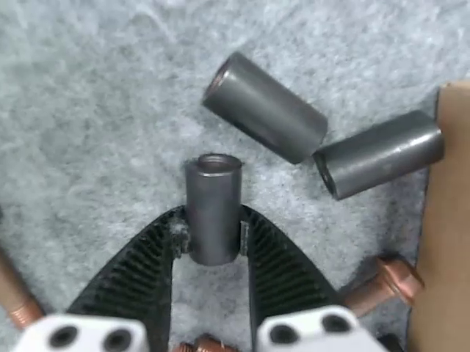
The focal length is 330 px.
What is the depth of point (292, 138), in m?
0.115
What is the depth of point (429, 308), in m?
0.152
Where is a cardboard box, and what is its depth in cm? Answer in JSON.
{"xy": [447, 219], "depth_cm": 13.0}
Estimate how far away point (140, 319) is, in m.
0.083
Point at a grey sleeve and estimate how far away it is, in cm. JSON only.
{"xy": [213, 210], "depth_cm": 11.3}
